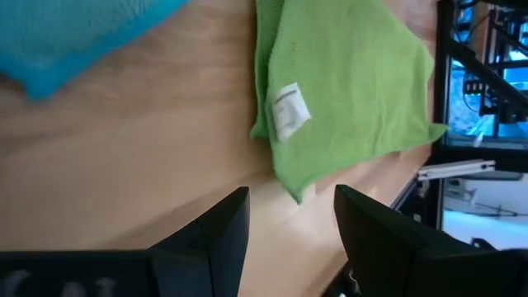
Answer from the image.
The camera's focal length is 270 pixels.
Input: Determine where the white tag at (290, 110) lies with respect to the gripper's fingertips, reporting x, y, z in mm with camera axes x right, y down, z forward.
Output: (4, -43, 45)
